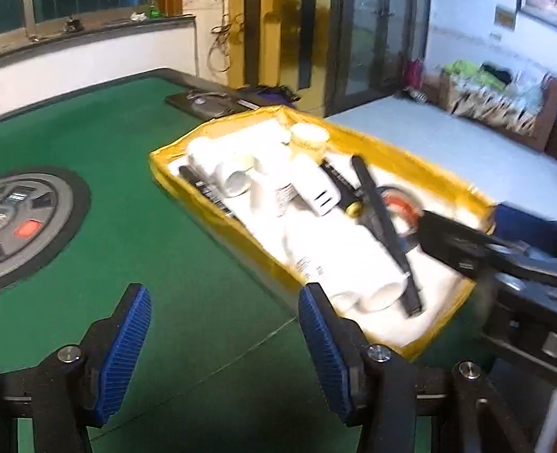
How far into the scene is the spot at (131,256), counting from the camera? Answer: 23.7cm.
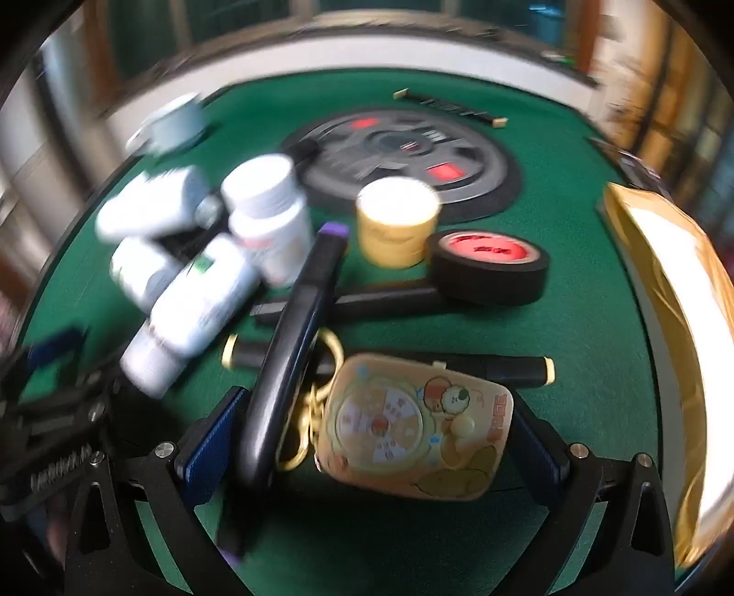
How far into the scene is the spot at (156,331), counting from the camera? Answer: 11.1cm.
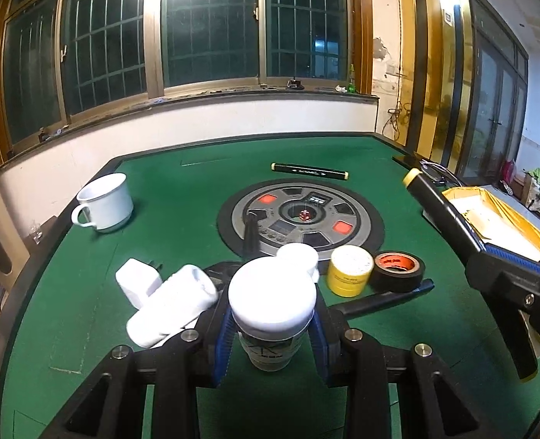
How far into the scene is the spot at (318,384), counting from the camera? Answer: 13.7cm.
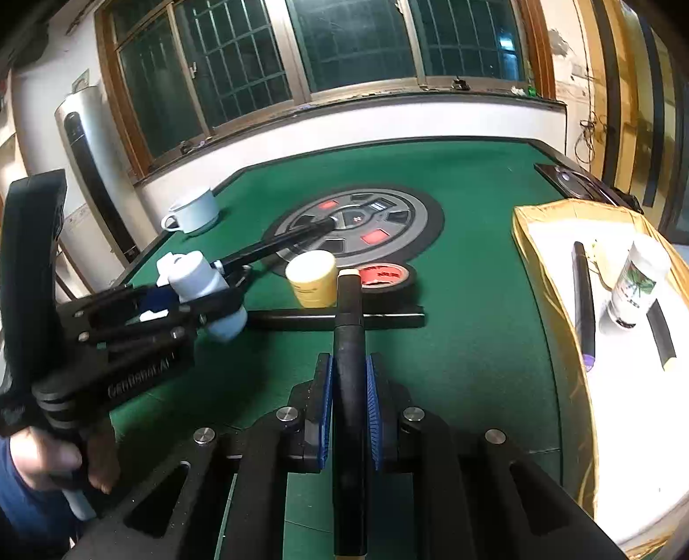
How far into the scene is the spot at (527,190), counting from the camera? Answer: 31.4cm.
